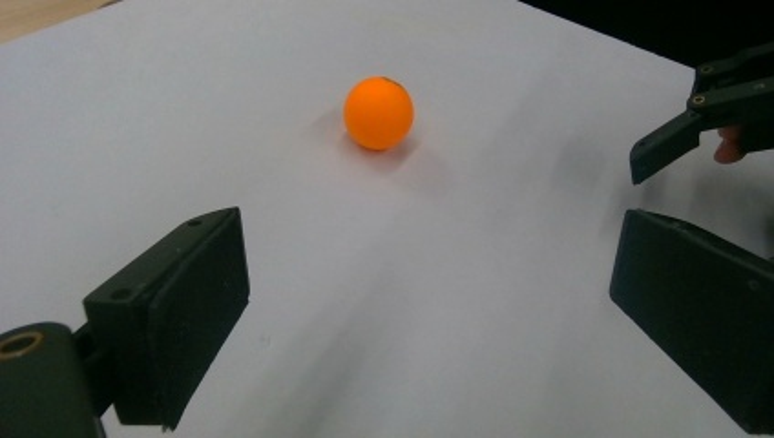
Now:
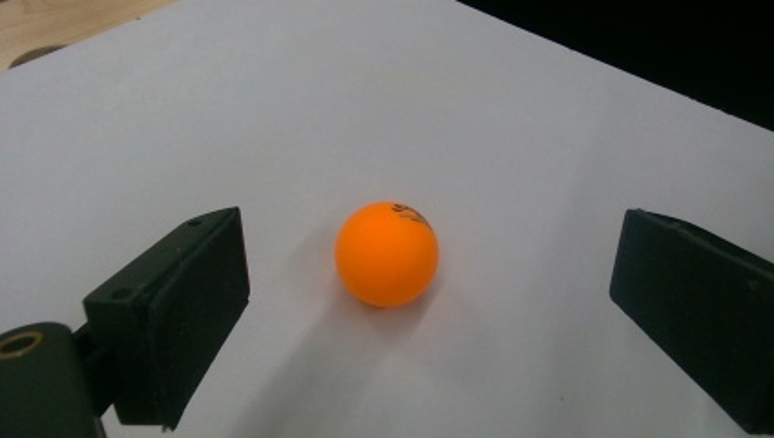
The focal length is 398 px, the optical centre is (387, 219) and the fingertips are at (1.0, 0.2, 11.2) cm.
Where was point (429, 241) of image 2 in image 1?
[406, 99]
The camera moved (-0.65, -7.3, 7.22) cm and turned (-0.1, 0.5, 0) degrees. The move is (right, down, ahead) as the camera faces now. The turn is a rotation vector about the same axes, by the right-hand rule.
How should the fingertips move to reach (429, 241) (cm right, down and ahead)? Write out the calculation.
Same point in image 1: (406, 99)
Lens distortion: small
Without the rotation = (406, 99) rotated by (0.1, -0.5, 0) degrees = (403, 98)
Parallax in y = 98 - 241 = -143 px
Pixels from centre = 98 - 219 = -121 px
Depth = (focal length * move down - pixels from centre * move ahead) / parallax = (398 * (-7.3) - (-121) * 7.22) / (-143) = (-2905.4 - (-873.62)) / (-143) = -2031.78 / (-143) = 14.2 cm
Right of the camera = (x - centre x) * depth / focal length = (429 - 387) * 14.2 / 398 = 1.5 cm
Down from the camera = (y - centre y) * depth / focal length = (241 - 219) * 14.2 / 398 = 0.8 cm
Offset = (right, down, depth) - fingertips = (1.5, 0.8, 14.2) - (1.0, 0.2, 11.2) = (0.5, 0.6, 3.0) cm
Between the fingers? no
